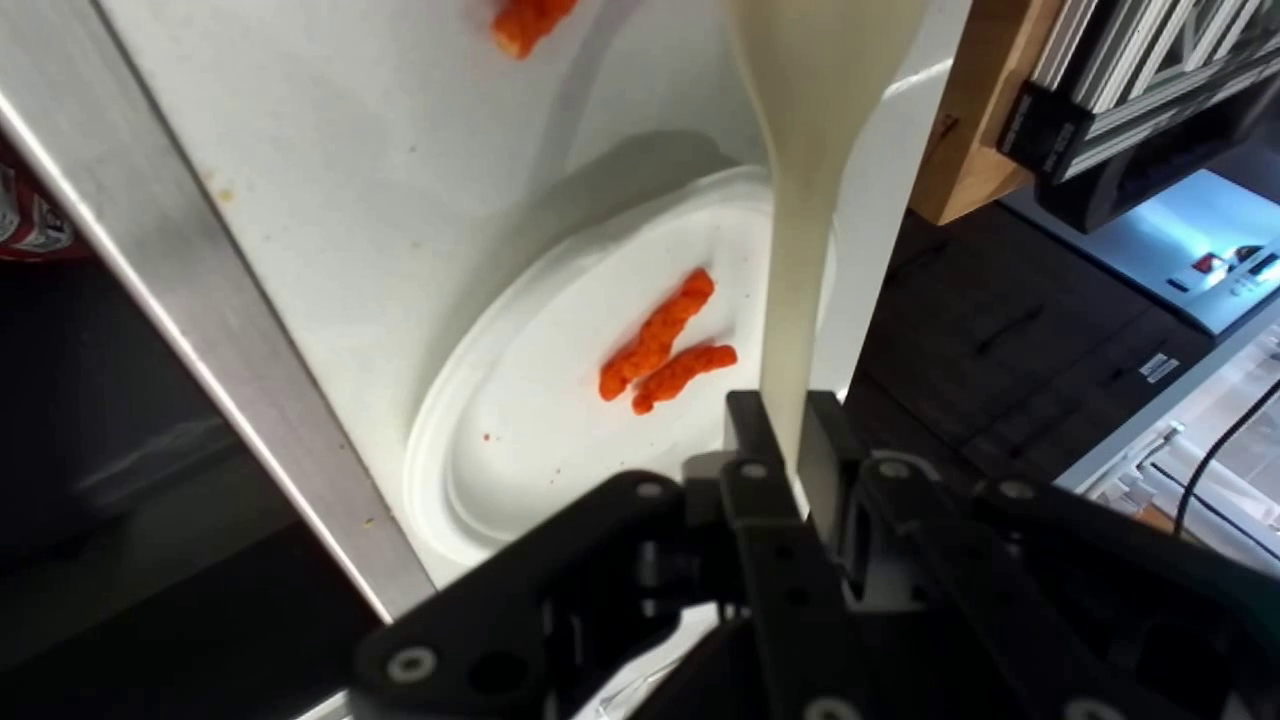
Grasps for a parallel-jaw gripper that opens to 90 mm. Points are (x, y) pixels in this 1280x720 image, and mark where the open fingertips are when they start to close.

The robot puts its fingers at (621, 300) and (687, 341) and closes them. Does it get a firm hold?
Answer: Yes

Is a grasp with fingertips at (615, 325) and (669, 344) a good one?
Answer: Yes

